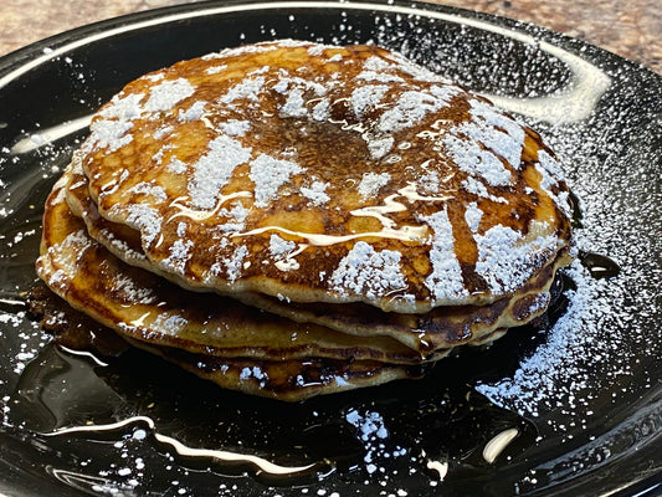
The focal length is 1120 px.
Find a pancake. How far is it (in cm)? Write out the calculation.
Position in the image: (327, 179)
Endpoints: (85, 145), (565, 216)
Span in the image = √((565 - 85)² + (216 - 145)²) = 485 px
Actual span ≈ 12.5 cm
Distance from the camera = focal length · actual span / span in the image = 1120 · 12.5 / 485 = 28.9 cm
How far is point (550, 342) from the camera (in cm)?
30.0
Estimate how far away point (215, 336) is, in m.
0.277
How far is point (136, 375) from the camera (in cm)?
28.7
